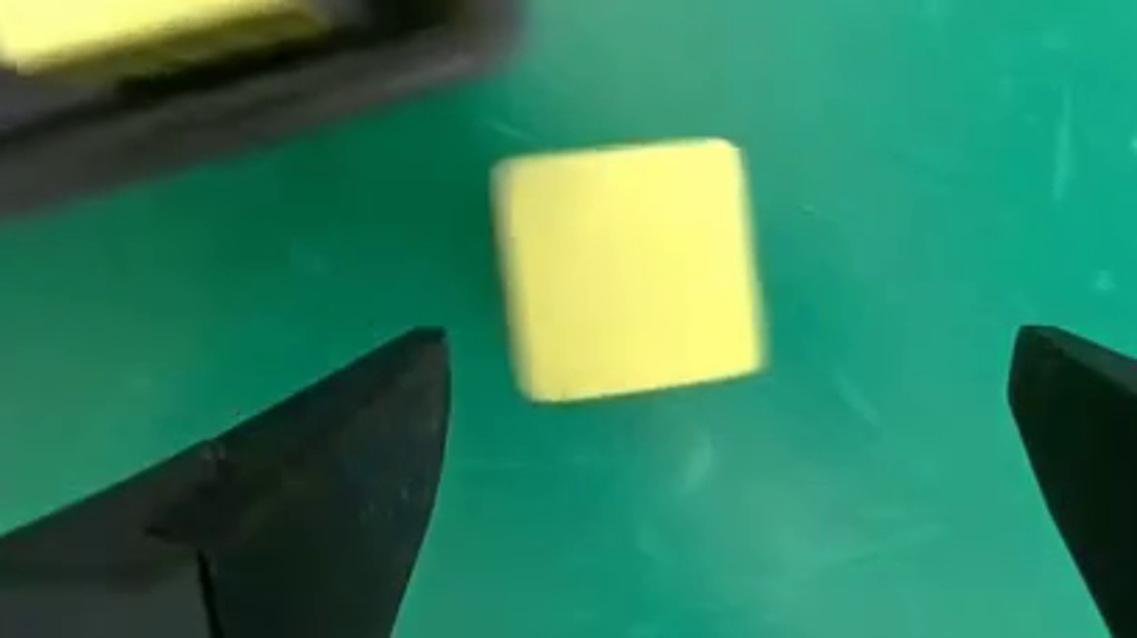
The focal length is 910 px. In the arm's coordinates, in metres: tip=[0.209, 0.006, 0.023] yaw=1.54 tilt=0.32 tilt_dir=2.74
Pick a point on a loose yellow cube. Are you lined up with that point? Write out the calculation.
Loose yellow cube: pixel (628, 268)
Spot straight below the gripper: (734, 364)
Offset right in the image ≈ -0.014 m
Offset up in the image ≈ 0.014 m
Image right, in the arm's axes = (cos(yaw), sin(yaw)) = (cos(1.54), sin(1.54)) = (0.031, 1.000)
Image up, in the arm's axes = (-sin(yaw), cos(yaw)) = (-1.000, 0.031)
Move = offset right * image right + offset up * image up = -0.014 * (0.031, 1.000) + 0.014 * (-1.000, 0.031) = (-0.014, -0.014) m
Goal = tip + move = (0.209, 0.006) + (-0.014, -0.014) = (0.195, -0.008) m
Length of the move = sqrt((-0.014)^2 + (-0.014)^2) = 0.01980 m
Lined up (within 0.02 m)? 0.01980 < 0.02, so yes
